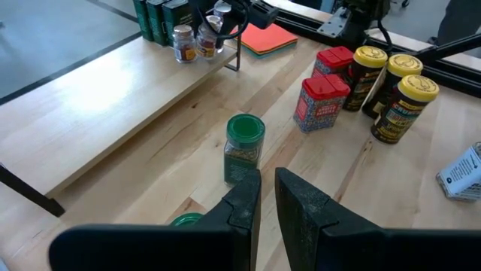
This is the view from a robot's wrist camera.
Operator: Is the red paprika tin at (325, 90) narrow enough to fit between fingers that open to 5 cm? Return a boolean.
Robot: false
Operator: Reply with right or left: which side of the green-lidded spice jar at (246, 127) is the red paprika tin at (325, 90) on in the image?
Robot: right
